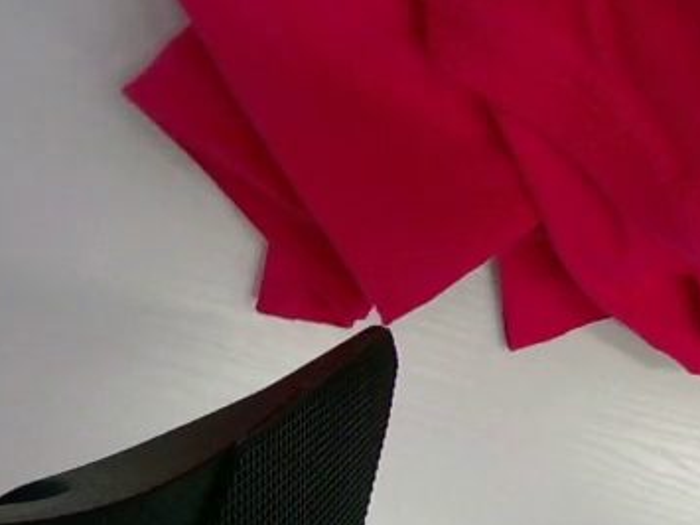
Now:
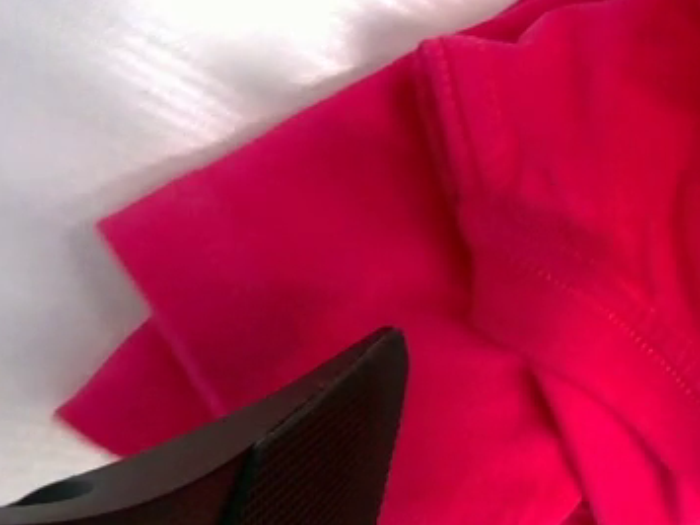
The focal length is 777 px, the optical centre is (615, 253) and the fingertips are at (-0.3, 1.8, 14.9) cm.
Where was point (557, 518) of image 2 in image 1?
[517, 229]
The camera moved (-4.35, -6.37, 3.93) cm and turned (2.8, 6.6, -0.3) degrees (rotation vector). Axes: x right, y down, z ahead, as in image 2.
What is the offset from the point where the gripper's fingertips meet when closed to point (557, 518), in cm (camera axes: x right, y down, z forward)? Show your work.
In image 1: (517, 229)
Lens distortion: small
Without the rotation = (517, 229) rotated by (-2.8, -6.6, 0.3) degrees = (424, 266)
Disparity in y = 266 - 518 = -252 px
Pixels from centre = 266 - 253 = 13 px
Depth = (focal length * move down - pixels from centre * move ahead) / disparity = (777 * (-6.37) - 13 * 3.93) / (-252) = (-4949.49 - 51.09) / (-252) = -5000.58 / (-252) = 19.8 cm
Right of the camera = (x - centre x) * depth / focal length = (557 - 615) * 19.8 / 777 = -1.5 cm
Down from the camera = (y - centre y) * depth / focal length = (518 - 253) * 19.8 / 777 = 6.8 cm
Offset = (right, down, depth) - fingertips = (-1.5, 6.8, 19.8) - (-0.3, 1.8, 14.9) = (-1.2, 5.0, 4.9) cm
Would the fingertips close on that exact spot? no
